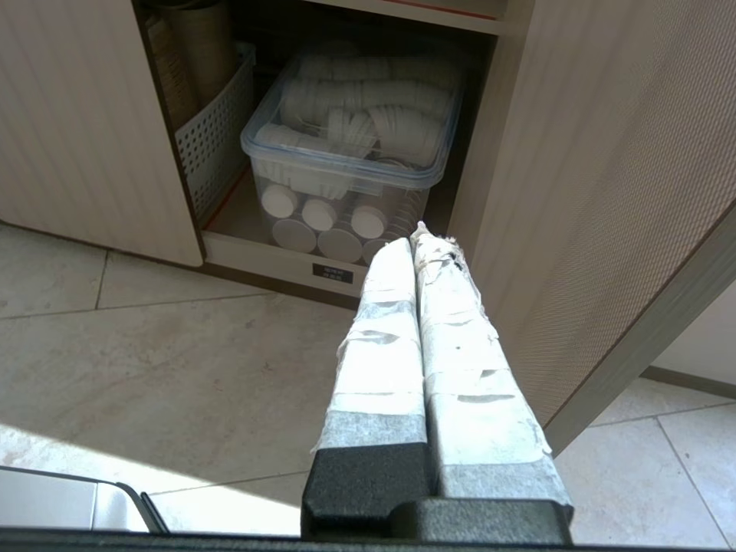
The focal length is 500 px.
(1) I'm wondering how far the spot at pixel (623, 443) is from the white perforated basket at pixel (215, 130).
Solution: 88.4cm.
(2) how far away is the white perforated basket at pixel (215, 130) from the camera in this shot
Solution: 88.2cm.
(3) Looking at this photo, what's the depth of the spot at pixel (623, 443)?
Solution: 80.6cm.
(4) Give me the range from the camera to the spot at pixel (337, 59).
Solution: 91.7cm.
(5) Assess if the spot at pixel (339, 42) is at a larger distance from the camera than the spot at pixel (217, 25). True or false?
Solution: True.
